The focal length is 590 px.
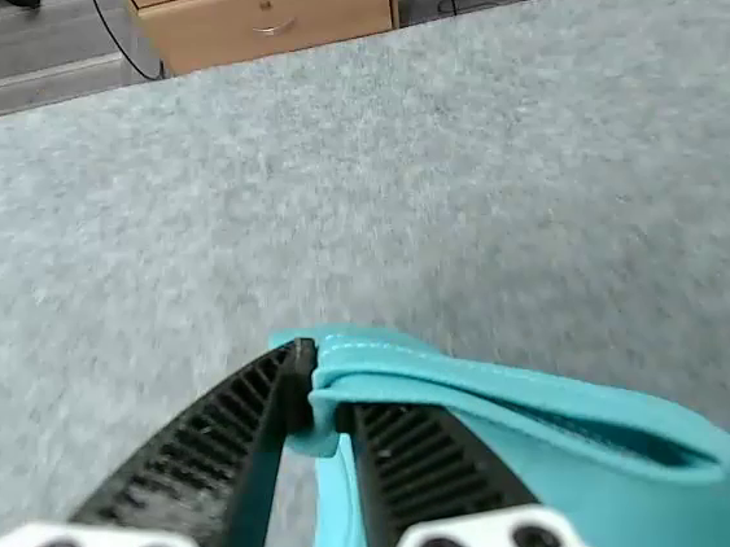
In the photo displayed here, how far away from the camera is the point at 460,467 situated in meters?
0.091

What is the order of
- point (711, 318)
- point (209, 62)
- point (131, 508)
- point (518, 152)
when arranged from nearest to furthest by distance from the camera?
point (131, 508), point (711, 318), point (518, 152), point (209, 62)

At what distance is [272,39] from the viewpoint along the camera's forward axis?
124.5 cm

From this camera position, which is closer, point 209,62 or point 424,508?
point 424,508

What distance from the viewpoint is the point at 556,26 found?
41.0cm

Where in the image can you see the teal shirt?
[486, 408]

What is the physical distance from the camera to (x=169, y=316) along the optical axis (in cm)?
38.5

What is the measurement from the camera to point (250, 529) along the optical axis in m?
0.092

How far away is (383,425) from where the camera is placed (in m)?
0.104

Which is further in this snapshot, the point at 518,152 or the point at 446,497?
the point at 518,152

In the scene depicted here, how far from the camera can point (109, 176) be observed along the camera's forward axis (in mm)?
437

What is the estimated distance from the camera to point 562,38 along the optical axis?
406 mm

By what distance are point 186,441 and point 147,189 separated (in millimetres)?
366

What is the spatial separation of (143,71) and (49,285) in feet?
3.990

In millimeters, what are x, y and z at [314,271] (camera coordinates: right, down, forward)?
(-33, -1, 377)

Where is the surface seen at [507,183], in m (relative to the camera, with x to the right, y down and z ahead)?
(0.090, -0.057, 0.375)

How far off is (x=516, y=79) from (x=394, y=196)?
0.381ft

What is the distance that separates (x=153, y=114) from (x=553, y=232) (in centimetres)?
30.9
